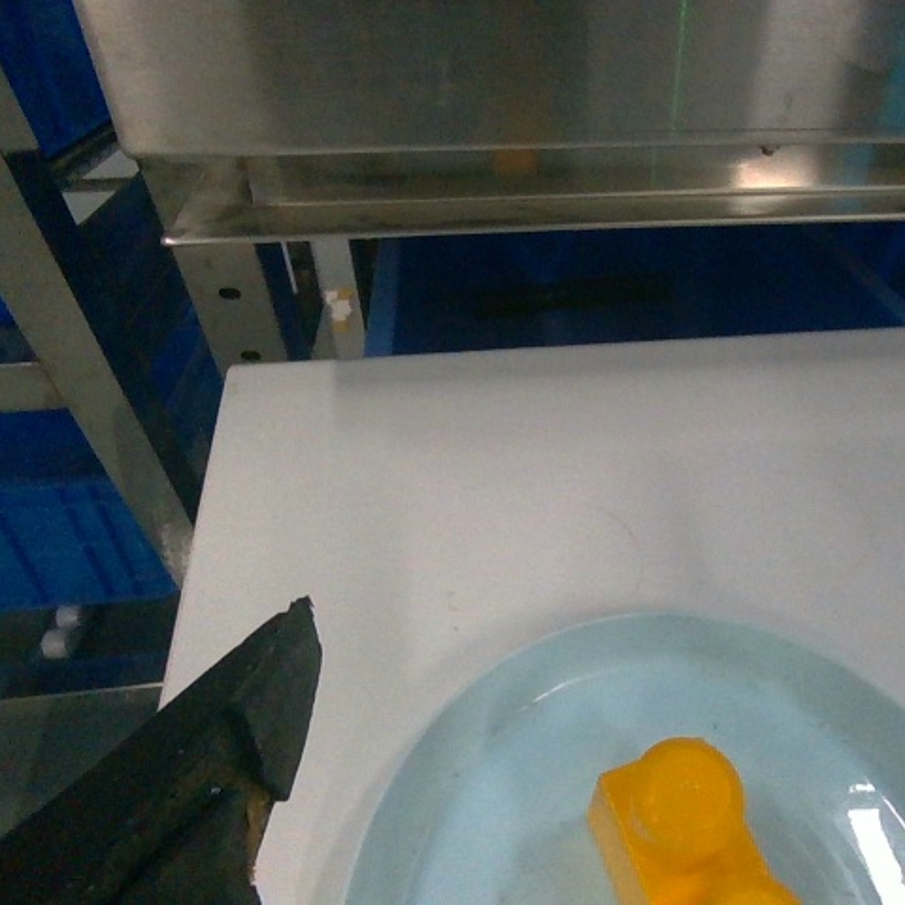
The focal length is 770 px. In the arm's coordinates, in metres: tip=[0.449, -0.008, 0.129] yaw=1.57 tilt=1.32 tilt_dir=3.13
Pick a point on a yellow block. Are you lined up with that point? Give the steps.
Yellow block: pixel (692, 832)
Spot straight below the gripper: below the picture
Offset right in the picture ≈ 0.021 m
Offset up in the picture ≈ 0.007 m
Picture right, in the arm's axes = (cos(yaw), sin(yaw)) = (cos(1.57), sin(1.57)) = (0.001, 1.000)
Picture up, in the arm's axes = (-sin(yaw), cos(yaw)) = (-1.000, 0.001)
Move = offset right × picture right + offset up × picture up = 0.021 × (0.001, 1.000) + 0.007 × (-1.000, 0.001) = (-0.007, 0.021) m
Goal = tip + move = (0.449, -0.008) + (-0.007, 0.021) = (0.442, 0.013) m
Length of the move = √((-0.007)² + 0.021²) = 0.022 m
Lined up (within 0.02 m)? 0.022 ≥ 0.02, so no
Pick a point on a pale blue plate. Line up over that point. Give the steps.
Pale blue plate: pixel (487, 756)
Spot straight below the gripper: below the picture
Offset right in the picture ≈ -0.027 m
Offset up in the picture ≈ 0.046 m
Picture right, in the arm's axes = (cos(yaw), sin(yaw)) = (cos(1.57), sin(1.57)) = (0.001, 1.000)
Picture up, in the arm's axes = (-sin(yaw), cos(yaw)) = (-1.000, 0.001)
Move = offset right × picture right + offset up × picture up = -0.027 × (0.001, 1.000) + 0.046 × (-1.000, 0.001) = (-0.046, -0.027) m
Goal = tip + move = (0.449, -0.008) + (-0.046, -0.027) = (0.403, -0.035) m
Length of the move = √((-0.046)² + (-0.027)²) = 0.053 m
Lined up to begin with (within 0.02 m)? 0.053 ≥ 0.02, so no
